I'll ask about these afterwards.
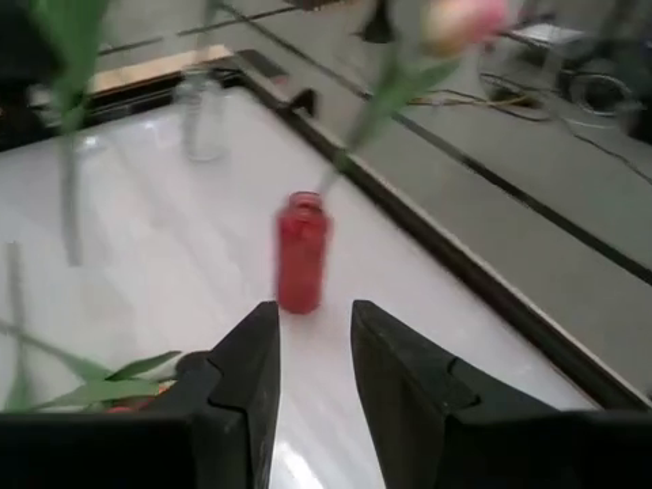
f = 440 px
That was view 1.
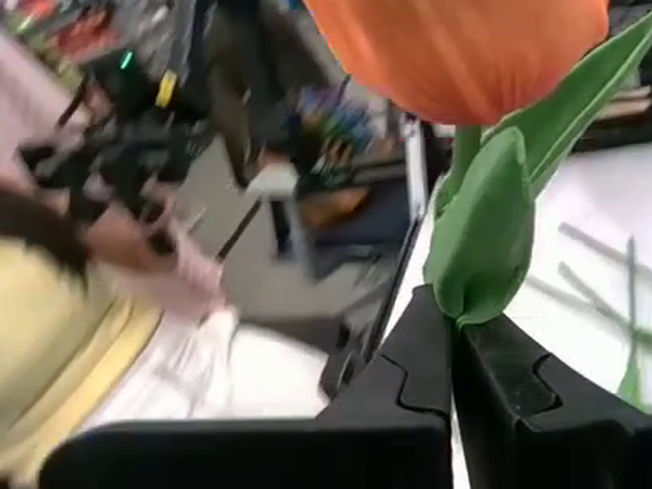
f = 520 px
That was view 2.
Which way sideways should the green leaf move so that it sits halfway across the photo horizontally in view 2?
left

